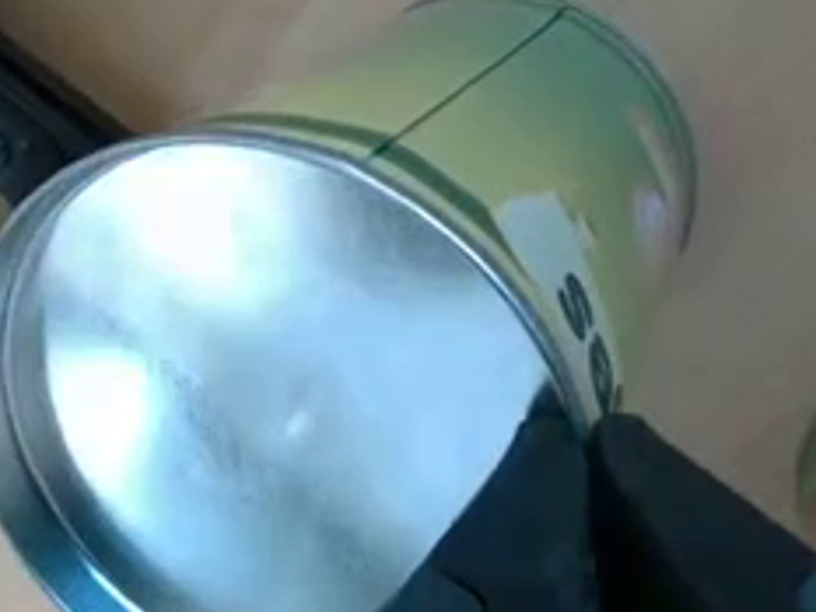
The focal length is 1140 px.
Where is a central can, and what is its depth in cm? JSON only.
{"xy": [211, 445], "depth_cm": 14.0}
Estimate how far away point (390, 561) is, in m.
0.139
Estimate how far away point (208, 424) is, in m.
0.139
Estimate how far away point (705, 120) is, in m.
0.189
